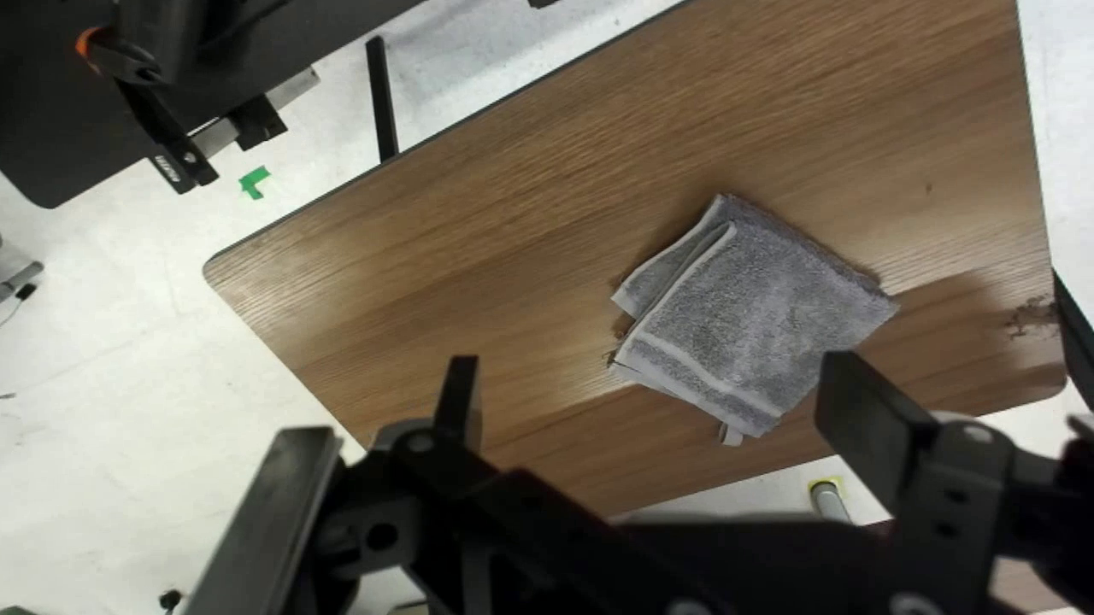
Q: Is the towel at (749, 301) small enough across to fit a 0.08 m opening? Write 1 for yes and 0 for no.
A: 0
